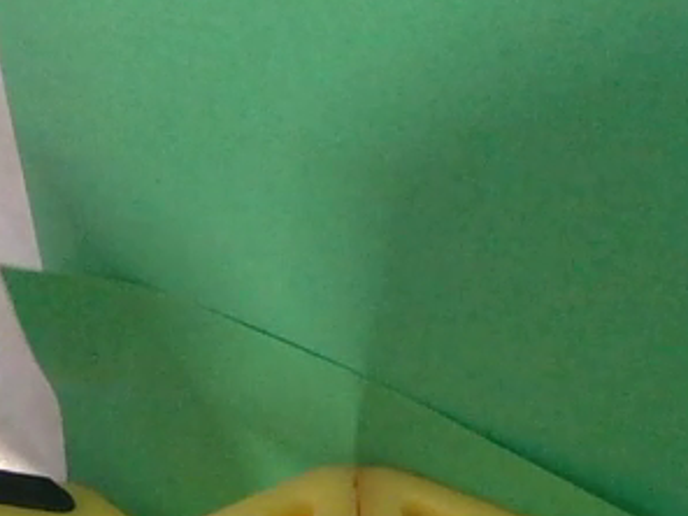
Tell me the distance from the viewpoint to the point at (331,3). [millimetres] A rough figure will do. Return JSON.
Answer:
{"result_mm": 76}
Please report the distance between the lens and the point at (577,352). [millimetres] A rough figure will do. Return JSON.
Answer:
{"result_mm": 71}
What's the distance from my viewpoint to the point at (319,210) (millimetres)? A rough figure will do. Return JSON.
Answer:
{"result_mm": 85}
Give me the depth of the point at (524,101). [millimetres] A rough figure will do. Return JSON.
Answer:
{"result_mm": 66}
